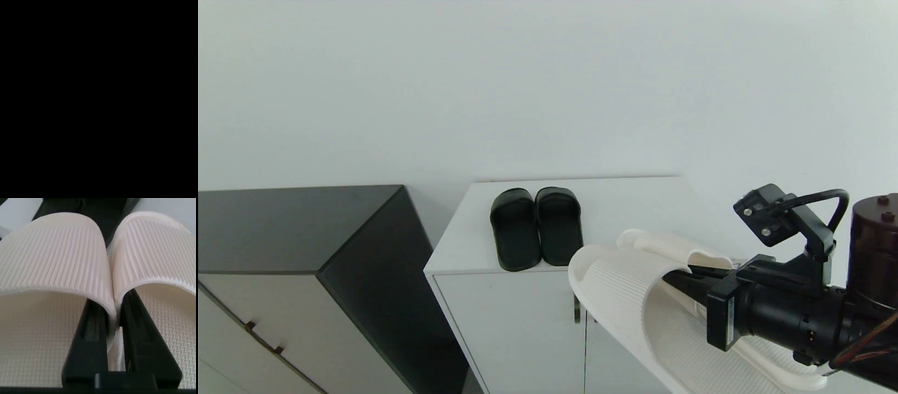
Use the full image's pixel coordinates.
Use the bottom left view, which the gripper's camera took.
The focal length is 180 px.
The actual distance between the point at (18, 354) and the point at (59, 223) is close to 0.111 metres.
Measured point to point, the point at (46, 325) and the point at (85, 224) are 0.092 metres apart.
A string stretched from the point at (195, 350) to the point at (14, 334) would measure 0.141 metres.
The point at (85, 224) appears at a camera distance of 0.155 metres.
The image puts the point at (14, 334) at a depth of 0.137 metres.
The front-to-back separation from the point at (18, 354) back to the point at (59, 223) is 0.021 metres.
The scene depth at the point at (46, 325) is 0.143 metres.
